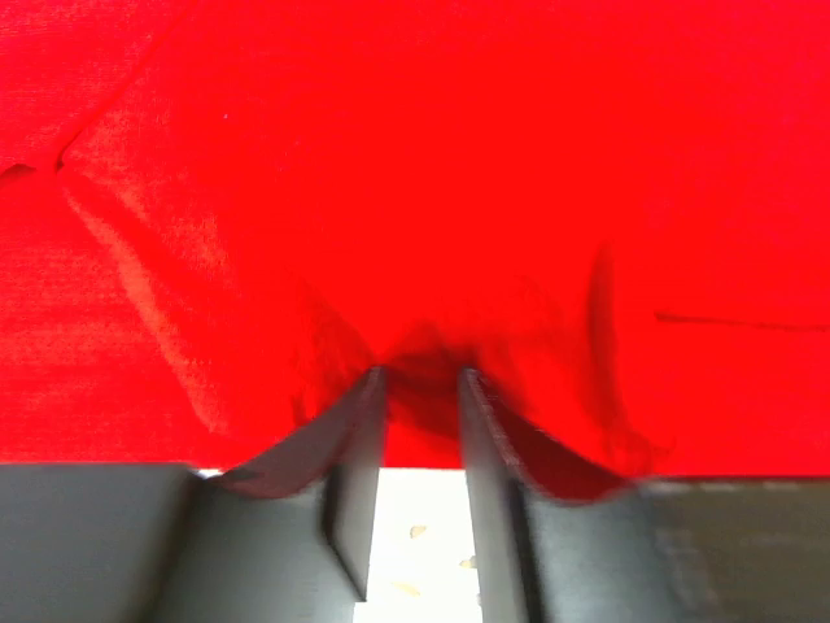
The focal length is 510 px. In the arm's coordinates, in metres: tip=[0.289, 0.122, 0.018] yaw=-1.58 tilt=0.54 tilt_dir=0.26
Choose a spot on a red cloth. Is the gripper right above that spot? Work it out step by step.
Red cloth: at (415, 170)
Spot straight below the gripper: (422, 376)
Offset right in the image ~ -0.003 m
Offset up in the image ~ 0.059 m
Image right, in the arm's axes = (cos(yaw), sin(yaw)) = (cos(-1.58), sin(-1.58)) = (-0.009, -1.000)
Image up, in the arm's axes = (-sin(yaw), cos(yaw)) = (1.000, -0.009)
Move = offset right * image right + offset up * image up = -0.003 * (-0.009, -1.000) + 0.059 * (1.000, -0.009) = (0.059, 0.002) m
Goal = tip + move = (0.289, 0.122) + (0.059, 0.002) = (0.348, 0.124) m
Length of the move = sqrt(0.059**2 + 0.002**2) = 0.059 m
Lined up (within 0.02 m)? 0.059 >= 0.02, so no
